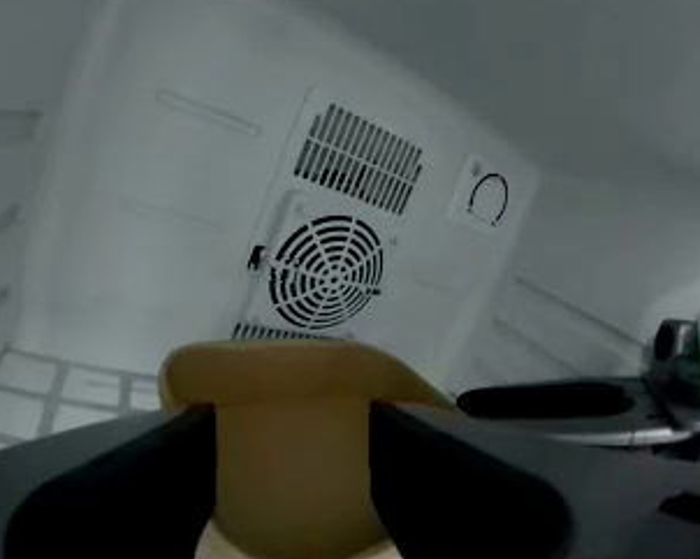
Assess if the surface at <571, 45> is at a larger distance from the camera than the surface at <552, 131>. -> no
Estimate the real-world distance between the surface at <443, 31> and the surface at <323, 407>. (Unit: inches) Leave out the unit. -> 7.4
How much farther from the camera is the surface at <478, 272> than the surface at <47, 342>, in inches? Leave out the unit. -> 5.9
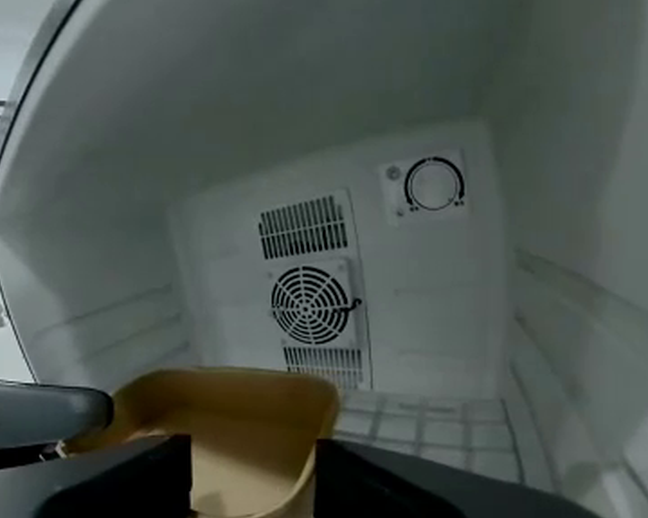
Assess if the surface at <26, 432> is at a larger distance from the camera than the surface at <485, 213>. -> no
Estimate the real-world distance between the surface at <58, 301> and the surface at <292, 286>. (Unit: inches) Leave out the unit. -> 9.0
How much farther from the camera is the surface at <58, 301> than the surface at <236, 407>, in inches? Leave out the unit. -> 1.3
